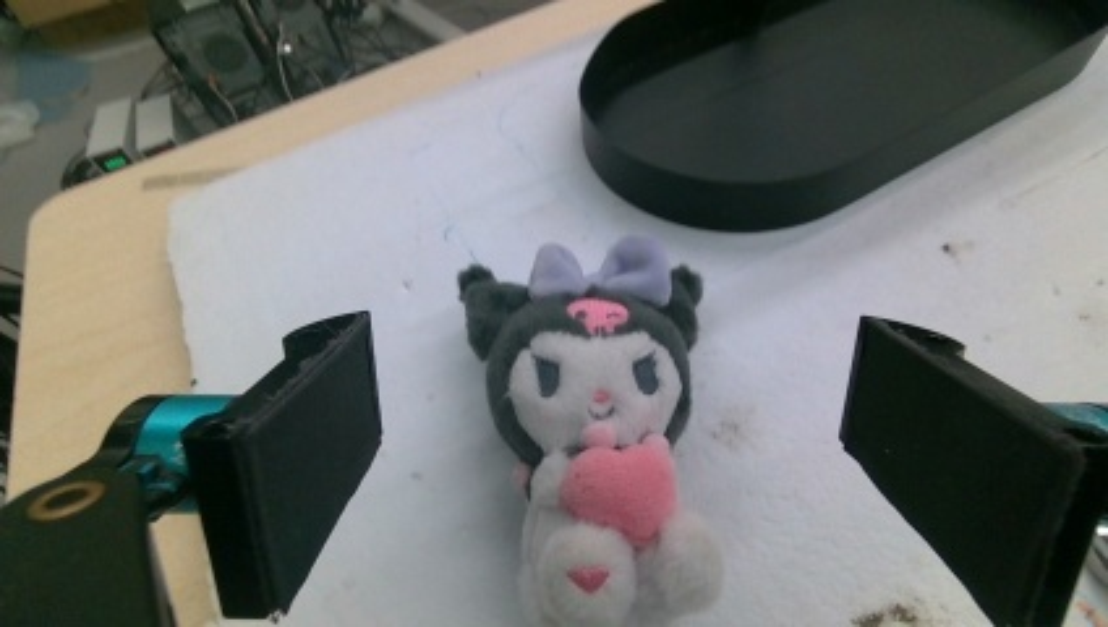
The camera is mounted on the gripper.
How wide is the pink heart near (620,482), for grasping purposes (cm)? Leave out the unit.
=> 3
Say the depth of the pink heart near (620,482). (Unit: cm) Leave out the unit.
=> 14
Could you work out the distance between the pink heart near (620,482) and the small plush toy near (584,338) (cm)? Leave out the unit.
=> 4
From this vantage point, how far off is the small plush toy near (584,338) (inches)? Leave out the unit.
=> 6
